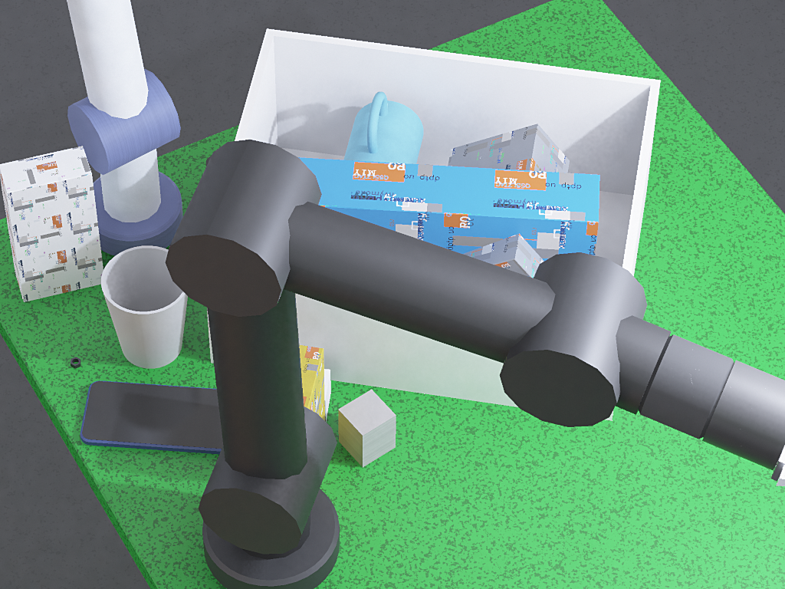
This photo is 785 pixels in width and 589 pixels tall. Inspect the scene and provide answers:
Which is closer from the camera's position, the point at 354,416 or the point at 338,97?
the point at 354,416

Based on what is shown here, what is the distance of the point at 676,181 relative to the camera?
109.84 inches

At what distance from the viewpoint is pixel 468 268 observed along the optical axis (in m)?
2.13

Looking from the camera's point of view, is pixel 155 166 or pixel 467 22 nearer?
pixel 155 166

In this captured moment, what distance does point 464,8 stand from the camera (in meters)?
3.91

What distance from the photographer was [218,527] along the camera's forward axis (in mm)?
2398

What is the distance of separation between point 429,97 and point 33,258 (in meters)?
0.43

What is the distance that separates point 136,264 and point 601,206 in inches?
19.59

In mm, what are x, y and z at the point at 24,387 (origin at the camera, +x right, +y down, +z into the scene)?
(-480, 122, 3467)

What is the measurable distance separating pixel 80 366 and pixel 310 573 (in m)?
0.35

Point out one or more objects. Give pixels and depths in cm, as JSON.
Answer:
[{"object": "cup", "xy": [145, 306], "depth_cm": 264.6}, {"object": "phone", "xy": [152, 417], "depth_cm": 258.1}]

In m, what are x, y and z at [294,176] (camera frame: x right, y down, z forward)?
(-0.078, -0.095, 2.131)

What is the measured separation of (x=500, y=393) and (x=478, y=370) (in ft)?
0.13

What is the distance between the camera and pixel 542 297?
7.016 ft

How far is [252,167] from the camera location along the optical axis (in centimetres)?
212.1

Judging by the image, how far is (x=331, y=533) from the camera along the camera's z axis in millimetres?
2466

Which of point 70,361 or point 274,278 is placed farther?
point 70,361

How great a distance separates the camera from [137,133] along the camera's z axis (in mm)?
2595
